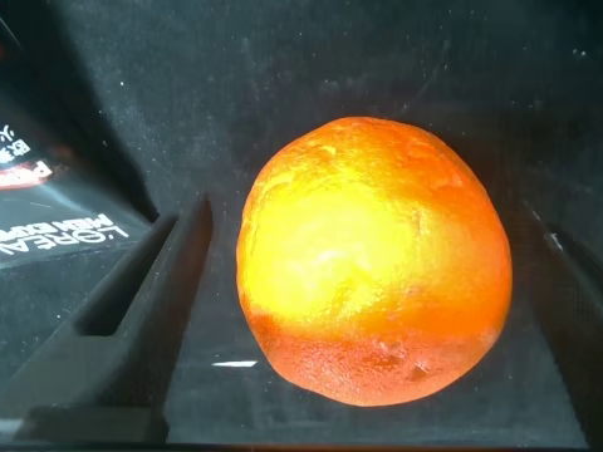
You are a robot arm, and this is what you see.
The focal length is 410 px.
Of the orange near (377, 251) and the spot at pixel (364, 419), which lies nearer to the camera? the orange near (377, 251)
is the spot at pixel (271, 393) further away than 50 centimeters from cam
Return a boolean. false
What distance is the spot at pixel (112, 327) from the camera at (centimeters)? around 8.7 centimeters
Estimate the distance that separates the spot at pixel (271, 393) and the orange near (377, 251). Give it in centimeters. around 15.4 centimeters
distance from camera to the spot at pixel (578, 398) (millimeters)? around 84 millimeters
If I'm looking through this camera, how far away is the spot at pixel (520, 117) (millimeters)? around 125 millimeters
